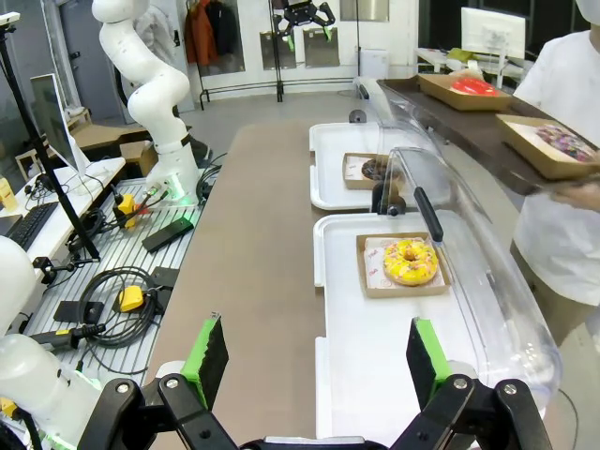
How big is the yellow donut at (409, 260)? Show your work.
Real size ≈ 9.2 cm
Edge pixels: (383, 262), (438, 262)
Size in the image = 438 - 383 = 55 px
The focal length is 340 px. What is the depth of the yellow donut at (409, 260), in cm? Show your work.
Distance = focal length × real size / size in the image = 340 × 9.2 / 55 = 56.9 cm
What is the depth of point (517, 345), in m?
0.26
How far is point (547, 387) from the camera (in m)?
0.24
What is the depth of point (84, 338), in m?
0.65
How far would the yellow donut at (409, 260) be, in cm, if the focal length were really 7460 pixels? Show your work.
Distance = focal length × real size / size in the image = 7460 × 9.2 / 55 = 1247.9 cm
